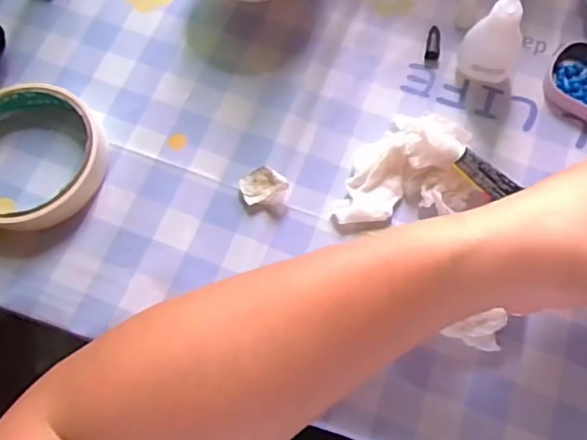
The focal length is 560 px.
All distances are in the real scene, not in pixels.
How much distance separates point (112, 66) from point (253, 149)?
113mm

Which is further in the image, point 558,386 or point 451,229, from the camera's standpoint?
point 558,386

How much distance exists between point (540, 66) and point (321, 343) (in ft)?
0.791

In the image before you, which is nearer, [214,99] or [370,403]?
[370,403]

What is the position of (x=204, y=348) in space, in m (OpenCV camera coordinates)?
(-0.037, 0.053, 0.246)

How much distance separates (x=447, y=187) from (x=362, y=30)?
0.415 ft

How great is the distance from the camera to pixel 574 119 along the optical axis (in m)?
0.343

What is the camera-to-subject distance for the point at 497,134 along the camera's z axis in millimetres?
342

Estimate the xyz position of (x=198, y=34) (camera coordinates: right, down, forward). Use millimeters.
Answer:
(-64, -127, 379)

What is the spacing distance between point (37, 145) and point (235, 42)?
0.461 feet

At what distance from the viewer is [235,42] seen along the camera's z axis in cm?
37.5

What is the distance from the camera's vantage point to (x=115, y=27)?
1.252ft

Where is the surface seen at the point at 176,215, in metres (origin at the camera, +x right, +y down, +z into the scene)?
(-0.068, -0.003, 0.339)

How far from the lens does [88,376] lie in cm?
25.3

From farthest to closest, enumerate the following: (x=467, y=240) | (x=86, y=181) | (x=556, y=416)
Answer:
(x=86, y=181), (x=556, y=416), (x=467, y=240)

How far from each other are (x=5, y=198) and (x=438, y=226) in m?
0.255

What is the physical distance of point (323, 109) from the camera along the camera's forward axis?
1.175 feet

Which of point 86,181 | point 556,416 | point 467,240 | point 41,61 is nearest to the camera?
point 467,240

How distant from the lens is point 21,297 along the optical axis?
0.335 m

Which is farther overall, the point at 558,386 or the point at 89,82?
the point at 89,82

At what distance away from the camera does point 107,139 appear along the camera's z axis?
1.150 feet

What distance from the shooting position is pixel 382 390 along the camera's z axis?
0.308 meters

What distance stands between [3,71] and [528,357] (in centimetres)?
36.7
